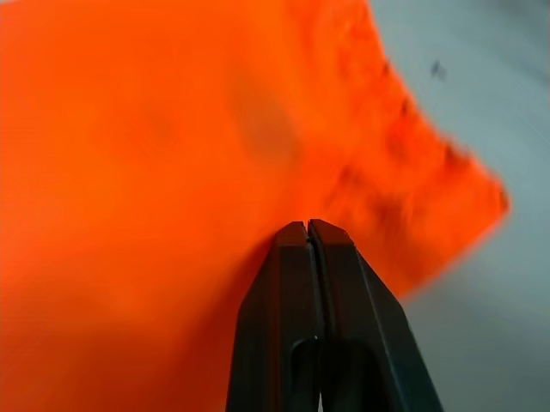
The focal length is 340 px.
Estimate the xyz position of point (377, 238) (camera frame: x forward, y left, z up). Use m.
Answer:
(0.105, -0.032, -0.010)

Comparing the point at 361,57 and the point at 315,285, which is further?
the point at 361,57

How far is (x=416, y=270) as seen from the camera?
10.2 centimetres

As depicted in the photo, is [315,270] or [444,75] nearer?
[315,270]

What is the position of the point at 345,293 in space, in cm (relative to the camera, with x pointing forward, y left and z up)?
(6.3, -1.3, -1.6)

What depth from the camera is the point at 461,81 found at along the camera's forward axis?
0.153 m

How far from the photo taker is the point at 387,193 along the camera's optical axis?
0.357 feet

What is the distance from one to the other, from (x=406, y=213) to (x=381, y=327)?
0.056 meters

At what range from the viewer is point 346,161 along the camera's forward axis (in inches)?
4.39

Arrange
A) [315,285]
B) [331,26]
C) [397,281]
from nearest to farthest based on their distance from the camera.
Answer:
[315,285]
[397,281]
[331,26]

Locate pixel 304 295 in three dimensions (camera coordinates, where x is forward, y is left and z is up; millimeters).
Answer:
(64, -6, -17)

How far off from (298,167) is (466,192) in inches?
2.30

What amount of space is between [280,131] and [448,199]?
2.35 inches

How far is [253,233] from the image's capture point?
95mm

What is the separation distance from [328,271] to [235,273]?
0.097 feet

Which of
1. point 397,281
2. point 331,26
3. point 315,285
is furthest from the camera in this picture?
point 331,26

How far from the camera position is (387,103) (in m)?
0.129

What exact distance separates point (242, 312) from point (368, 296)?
0.077 ft

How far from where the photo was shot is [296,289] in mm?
65

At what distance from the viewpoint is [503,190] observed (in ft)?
0.415

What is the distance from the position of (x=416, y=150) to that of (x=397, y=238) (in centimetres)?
3.5

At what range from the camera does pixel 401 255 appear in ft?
0.339
